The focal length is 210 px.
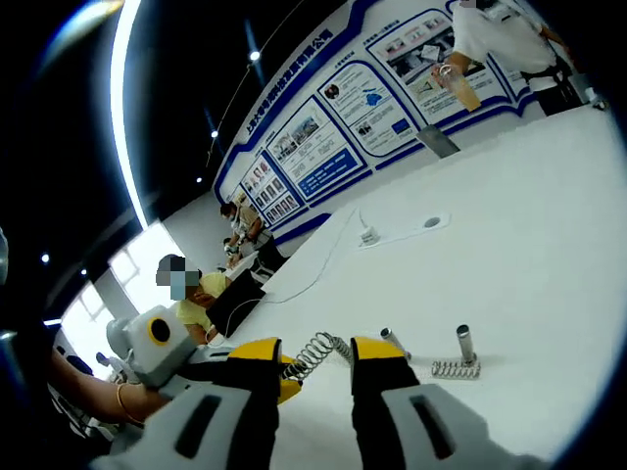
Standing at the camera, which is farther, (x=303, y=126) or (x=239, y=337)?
(x=303, y=126)

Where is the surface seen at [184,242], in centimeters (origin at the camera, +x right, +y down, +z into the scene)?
(-302.7, 0.2, 401.8)

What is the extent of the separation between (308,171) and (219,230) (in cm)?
300.1

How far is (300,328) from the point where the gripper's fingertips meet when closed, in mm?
297

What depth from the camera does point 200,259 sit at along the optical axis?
4169 mm

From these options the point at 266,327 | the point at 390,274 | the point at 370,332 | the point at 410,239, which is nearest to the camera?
the point at 370,332

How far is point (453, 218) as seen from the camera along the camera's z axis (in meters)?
0.362

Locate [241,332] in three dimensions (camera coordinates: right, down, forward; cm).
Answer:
(-23.3, 27.8, 56.1)

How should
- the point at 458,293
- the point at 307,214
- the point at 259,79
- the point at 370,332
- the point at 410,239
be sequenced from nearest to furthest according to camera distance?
the point at 458,293 < the point at 370,332 < the point at 410,239 < the point at 259,79 < the point at 307,214

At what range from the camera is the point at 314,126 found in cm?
222.1

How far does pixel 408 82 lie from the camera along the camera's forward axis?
1.355m

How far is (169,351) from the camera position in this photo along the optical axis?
136 mm

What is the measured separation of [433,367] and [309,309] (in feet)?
1.039

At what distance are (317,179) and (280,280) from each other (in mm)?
2218

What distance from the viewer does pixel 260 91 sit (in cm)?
220.4

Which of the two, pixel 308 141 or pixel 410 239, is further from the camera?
pixel 308 141

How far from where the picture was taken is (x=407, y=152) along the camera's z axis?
1.855m

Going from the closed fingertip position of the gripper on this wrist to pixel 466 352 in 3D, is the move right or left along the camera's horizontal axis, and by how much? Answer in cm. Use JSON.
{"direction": "right", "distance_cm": 13.0}

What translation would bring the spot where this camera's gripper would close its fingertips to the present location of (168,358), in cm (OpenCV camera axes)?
(-14.2, 4.6, 0.4)

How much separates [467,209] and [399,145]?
6.072 feet

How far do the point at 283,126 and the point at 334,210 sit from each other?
4.551 ft

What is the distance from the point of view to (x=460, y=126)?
1.348 metres

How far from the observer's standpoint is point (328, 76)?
170.4 cm

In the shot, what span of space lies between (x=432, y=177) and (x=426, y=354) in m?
0.674

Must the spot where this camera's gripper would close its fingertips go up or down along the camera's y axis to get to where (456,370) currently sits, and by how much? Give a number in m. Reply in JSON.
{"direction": "down", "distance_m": 0.064}

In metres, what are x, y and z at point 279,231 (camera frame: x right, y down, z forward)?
(-0.736, -0.210, 4.008)

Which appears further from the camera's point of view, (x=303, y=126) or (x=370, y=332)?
(x=303, y=126)
